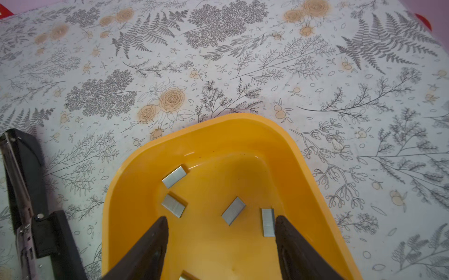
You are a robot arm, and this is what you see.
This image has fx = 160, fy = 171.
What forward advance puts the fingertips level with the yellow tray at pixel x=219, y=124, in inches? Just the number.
2.8

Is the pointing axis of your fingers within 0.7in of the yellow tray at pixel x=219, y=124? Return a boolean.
false

